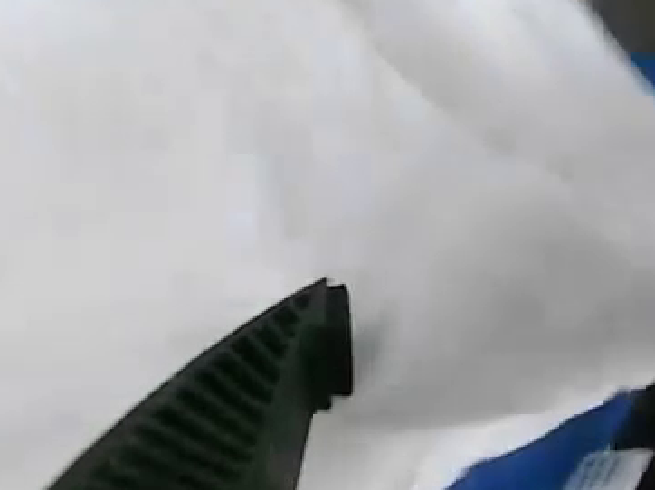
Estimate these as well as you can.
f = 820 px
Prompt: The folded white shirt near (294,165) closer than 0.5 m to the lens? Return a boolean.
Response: true

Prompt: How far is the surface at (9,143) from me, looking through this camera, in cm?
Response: The camera is 26.8 cm from the surface at (9,143).

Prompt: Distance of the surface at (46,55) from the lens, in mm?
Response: Maybe 269 mm.

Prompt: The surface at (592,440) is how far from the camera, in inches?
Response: Around 9.3 in.

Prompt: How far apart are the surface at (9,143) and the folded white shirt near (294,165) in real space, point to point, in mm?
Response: 94 mm

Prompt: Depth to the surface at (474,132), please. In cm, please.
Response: It's roughly 23.3 cm from the lens.

